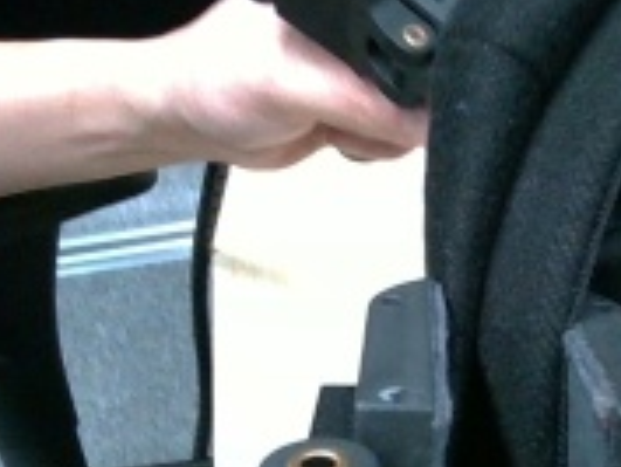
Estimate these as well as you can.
[request] Find the distance between pixel (391, 240) and pixel (563, 61).
Options: 0.15 m | 0.31 m | 1.47 m | 0.68 m
[reply] 0.31 m
[request] Q: distance between pixel (89, 237) and pixel (545, 1)?
Options: 0.79 m | 2.27 m | 1.34 m
[reply] 1.34 m
[request] How far away does pixel (275, 342) sit from the point where this was shot?
Options: 0.19 m | 0.37 m
[reply] 0.37 m
[request] What's the camera depth reading for pixel (391, 240)?
Options: 0.15 m | 0.25 m | 0.41 m | 0.09 m
[reply] 0.41 m
[request] How long would a straight line from pixel (285, 321) to pixel (345, 170) be?
Options: 0.07 m | 0.11 m
[reply] 0.11 m
[request] Check which of pixel (89, 237) and pixel (345, 170) is farther from the camera.
Options: pixel (89, 237) | pixel (345, 170)
[reply] pixel (89, 237)
[request] Depth estimate for pixel (545, 1), please.
Options: 0.39 m | 0.10 m | 0.79 m | 0.19 m
[reply] 0.10 m
